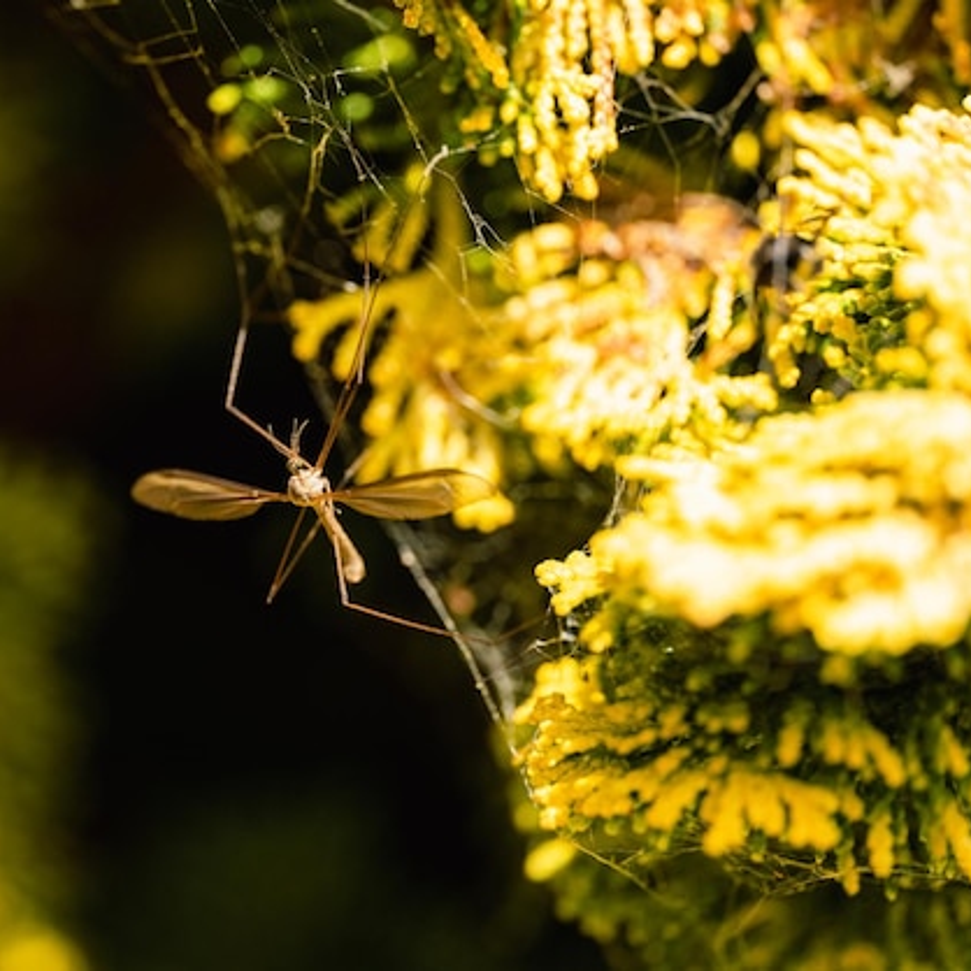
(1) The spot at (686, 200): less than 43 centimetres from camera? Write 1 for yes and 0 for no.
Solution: 1
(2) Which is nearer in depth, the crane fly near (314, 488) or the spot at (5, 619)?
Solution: the crane fly near (314, 488)
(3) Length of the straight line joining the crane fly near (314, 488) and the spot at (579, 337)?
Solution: ~4.3 centimetres
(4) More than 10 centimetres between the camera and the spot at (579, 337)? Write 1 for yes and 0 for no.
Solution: 1
